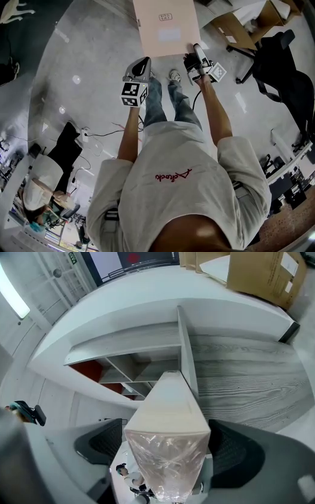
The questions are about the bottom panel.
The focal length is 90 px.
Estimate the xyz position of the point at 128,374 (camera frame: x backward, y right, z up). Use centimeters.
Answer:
(-47.4, -15.5, 1.9)

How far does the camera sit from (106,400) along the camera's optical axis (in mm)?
2177

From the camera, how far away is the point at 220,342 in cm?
26.2

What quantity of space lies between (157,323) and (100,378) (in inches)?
20.61

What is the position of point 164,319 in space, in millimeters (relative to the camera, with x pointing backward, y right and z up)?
(-303, 23, 217)

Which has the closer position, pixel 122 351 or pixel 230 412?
pixel 230 412

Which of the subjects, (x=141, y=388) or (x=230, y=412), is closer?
(x=230, y=412)

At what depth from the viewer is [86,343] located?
14.80 inches

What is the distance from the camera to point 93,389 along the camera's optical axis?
4.206ft

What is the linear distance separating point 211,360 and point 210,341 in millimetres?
83

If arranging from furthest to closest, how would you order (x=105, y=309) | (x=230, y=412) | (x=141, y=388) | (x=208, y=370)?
(x=141, y=388) > (x=105, y=309) > (x=208, y=370) > (x=230, y=412)

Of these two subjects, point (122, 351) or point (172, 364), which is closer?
point (122, 351)

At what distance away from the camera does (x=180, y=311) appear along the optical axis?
23.1 centimetres

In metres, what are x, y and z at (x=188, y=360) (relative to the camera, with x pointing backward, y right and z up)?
(-0.153, 0.054, 0.031)

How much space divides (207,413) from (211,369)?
12.2cm

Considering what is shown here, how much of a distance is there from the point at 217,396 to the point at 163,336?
0.789ft

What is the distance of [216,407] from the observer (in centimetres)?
18.3

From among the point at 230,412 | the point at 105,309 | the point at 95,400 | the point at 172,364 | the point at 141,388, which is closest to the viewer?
the point at 230,412

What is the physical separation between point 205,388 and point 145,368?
0.400 m

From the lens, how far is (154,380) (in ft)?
1.643

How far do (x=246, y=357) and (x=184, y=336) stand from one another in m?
0.238

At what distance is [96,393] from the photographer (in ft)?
5.033

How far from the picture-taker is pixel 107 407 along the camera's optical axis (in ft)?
8.666
